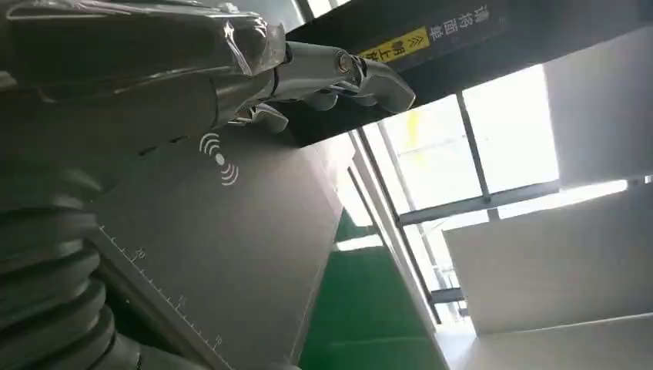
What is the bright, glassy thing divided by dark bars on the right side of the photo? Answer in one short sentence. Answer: It is a window.
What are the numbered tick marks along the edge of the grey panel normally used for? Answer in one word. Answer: Measuring
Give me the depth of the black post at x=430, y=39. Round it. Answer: Roughly 42 centimetres.
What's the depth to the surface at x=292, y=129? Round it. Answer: The surface at x=292, y=129 sits about 54 centimetres away.
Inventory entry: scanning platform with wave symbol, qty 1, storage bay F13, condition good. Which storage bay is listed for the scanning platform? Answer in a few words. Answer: Bay F13
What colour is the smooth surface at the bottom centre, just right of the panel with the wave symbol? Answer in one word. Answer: Green
